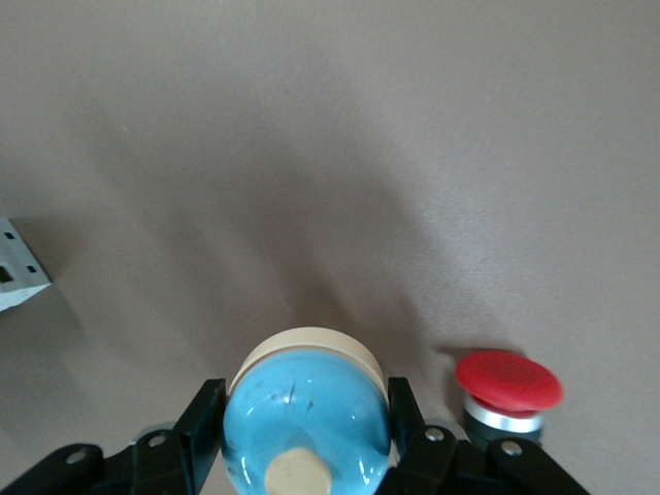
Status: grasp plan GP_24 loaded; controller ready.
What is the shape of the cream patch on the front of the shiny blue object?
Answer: The cream patch is round.
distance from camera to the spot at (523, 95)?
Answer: 157 millimetres
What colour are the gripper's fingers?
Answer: Black
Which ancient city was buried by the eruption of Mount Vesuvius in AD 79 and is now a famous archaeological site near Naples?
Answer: The city was Pompeii.
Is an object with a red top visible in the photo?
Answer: Yes, an object with a red top is visible.
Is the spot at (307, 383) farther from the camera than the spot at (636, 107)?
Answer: No
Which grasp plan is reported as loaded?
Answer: The loaded grasp plan is GP_24.
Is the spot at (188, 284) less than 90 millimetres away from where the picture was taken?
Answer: No
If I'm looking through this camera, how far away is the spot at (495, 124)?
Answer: 159 millimetres
